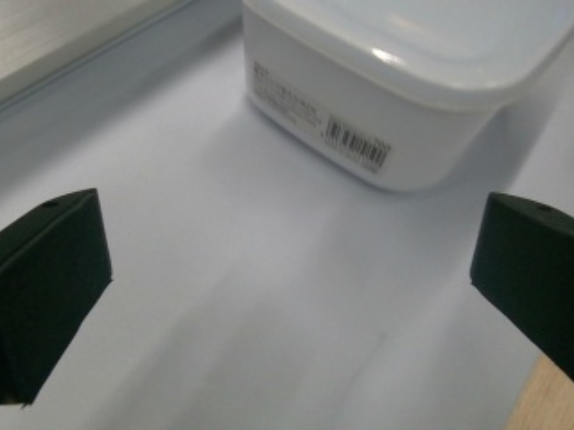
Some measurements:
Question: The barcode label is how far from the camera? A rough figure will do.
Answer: 16 centimetres

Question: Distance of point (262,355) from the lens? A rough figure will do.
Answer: 13 centimetres

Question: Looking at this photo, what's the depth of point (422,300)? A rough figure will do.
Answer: 15 centimetres

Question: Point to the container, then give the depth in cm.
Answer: (411,81), 12 centimetres

